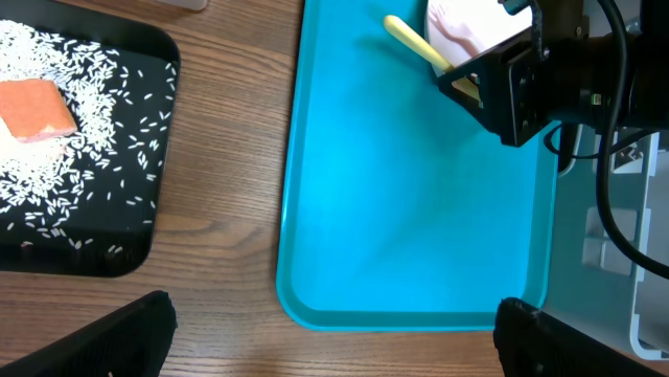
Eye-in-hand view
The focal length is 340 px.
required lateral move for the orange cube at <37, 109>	left
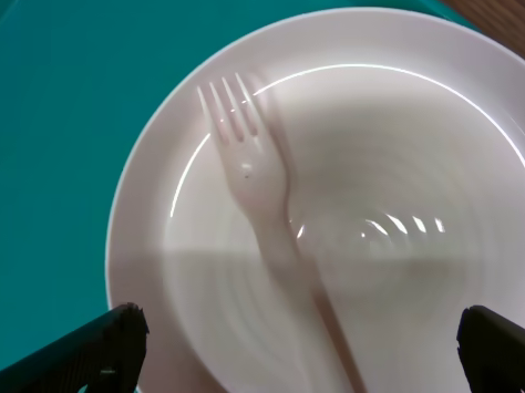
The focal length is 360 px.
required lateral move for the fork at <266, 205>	left
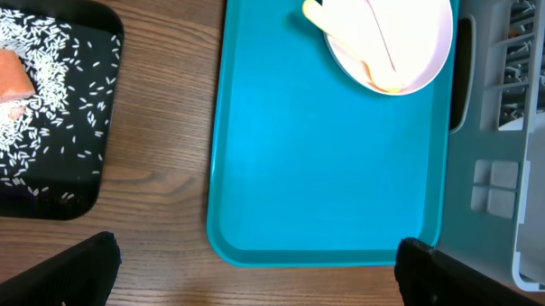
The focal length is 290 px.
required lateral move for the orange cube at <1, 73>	left
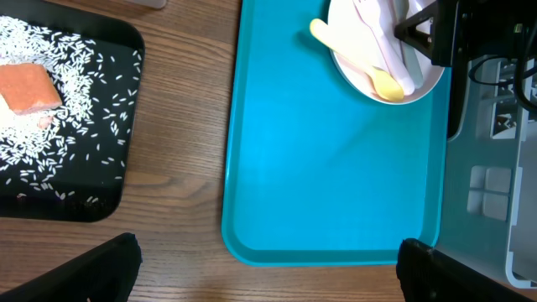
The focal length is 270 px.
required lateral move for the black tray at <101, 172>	left
